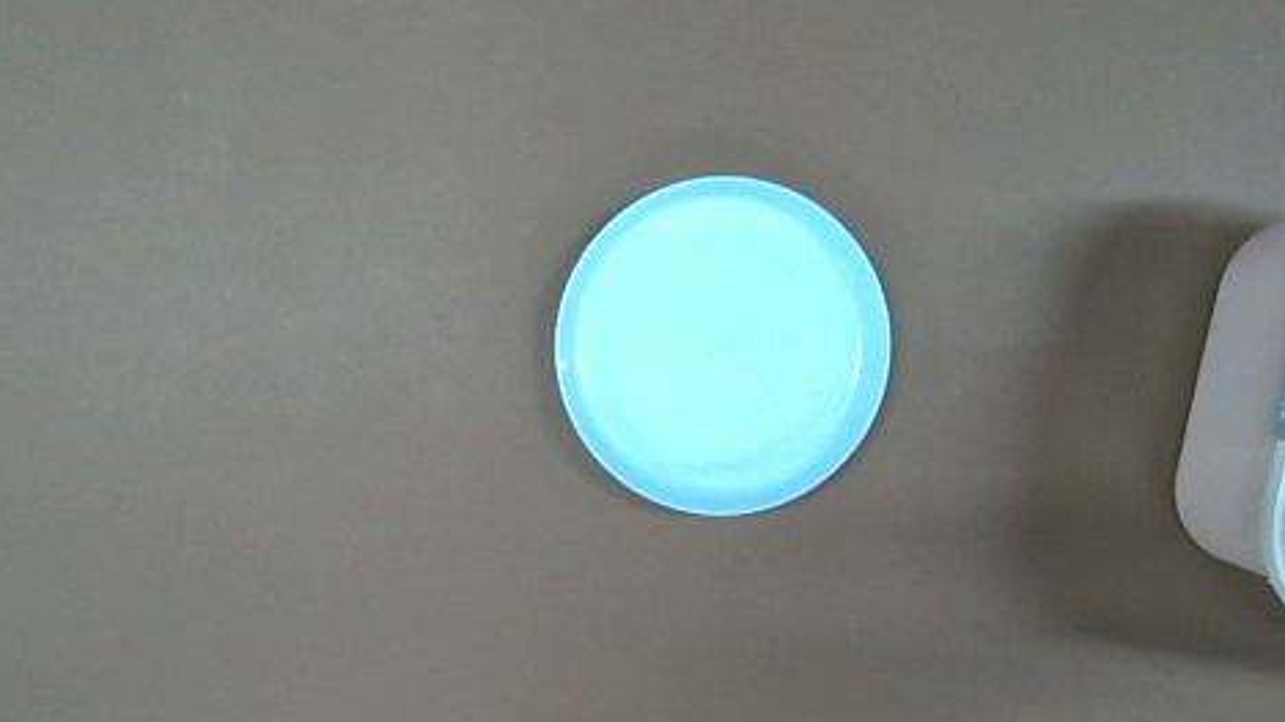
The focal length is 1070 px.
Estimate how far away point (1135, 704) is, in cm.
64.0
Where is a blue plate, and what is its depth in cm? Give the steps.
Pixel: (720, 339)
Edges: (722, 177), (722, 514)
Apparent size = 514 - 177 = 337 px
True size: about 18.6 cm
Distance = focal length * true size / apparent size = 1070 * 18.6 / 337 = 59.1 cm
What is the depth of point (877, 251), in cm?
60.2
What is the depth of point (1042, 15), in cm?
58.7
